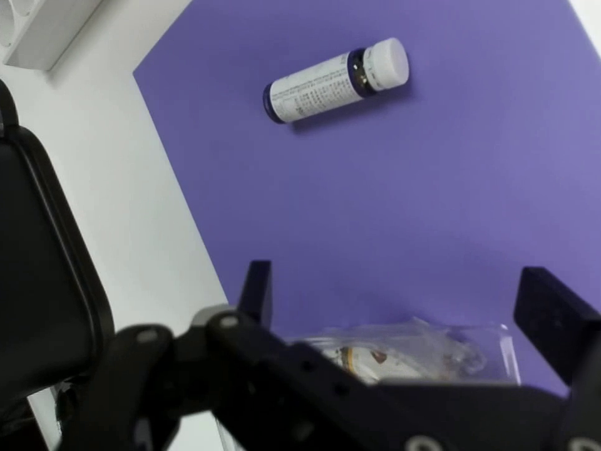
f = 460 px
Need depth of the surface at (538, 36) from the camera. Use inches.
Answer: The depth is 8.0 in.
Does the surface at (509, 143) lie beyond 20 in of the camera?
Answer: Nope
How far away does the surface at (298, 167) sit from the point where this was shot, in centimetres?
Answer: That's 29.0 cm.
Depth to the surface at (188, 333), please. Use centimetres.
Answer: Depth: 12.1 cm.
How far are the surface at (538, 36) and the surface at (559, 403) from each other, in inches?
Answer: It's about 6.8 in.
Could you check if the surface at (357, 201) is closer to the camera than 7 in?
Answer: Nope
